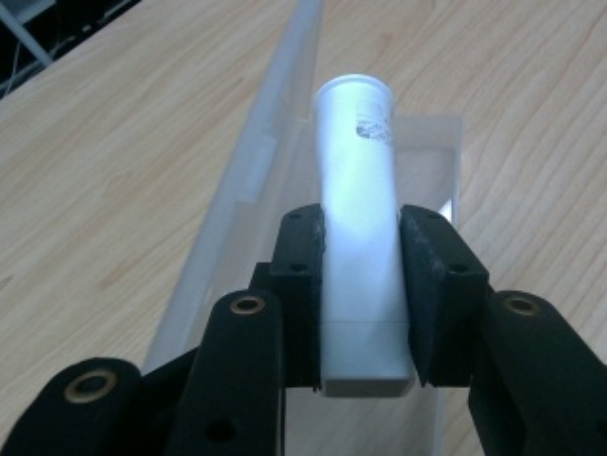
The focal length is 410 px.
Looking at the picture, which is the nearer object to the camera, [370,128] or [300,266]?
[300,266]

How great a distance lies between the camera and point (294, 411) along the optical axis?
5.75 inches

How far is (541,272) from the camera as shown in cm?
14.7

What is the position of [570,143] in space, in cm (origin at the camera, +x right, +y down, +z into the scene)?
(11.5, -3.7, 17.2)

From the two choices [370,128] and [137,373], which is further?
[370,128]

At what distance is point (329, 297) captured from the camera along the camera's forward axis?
0.302ft

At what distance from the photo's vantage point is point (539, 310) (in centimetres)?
7.0

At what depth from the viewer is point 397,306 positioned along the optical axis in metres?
0.09

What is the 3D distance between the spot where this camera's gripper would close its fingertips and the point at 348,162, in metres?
0.03

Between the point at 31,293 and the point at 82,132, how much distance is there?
12.0 centimetres

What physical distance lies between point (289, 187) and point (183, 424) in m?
0.15

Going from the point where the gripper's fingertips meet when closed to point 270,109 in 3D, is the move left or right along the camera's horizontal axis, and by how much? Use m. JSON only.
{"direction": "left", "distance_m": 0.024}

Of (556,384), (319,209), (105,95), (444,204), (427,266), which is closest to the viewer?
(556,384)

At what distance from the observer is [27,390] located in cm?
18.3

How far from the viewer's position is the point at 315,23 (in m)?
0.13

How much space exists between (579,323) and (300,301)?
11.0 centimetres

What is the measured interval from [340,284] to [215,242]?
0.03 meters

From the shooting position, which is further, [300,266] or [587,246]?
[587,246]

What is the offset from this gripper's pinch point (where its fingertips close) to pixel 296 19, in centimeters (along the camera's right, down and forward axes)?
(-1.7, -7.0, 1.2)

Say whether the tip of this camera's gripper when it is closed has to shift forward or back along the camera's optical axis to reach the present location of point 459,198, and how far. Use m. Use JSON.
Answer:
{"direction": "forward", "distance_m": 0.061}

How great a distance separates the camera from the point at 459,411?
131mm

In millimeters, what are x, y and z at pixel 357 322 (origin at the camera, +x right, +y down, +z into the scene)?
(12, 20, 89)

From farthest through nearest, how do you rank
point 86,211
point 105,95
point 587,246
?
point 105,95
point 86,211
point 587,246

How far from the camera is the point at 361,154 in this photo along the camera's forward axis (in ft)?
0.38

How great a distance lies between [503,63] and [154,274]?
0.20 metres

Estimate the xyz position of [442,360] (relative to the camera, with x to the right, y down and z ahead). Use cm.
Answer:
(2.7, 2.5, 7.8)

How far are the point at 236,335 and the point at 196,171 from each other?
17.6cm
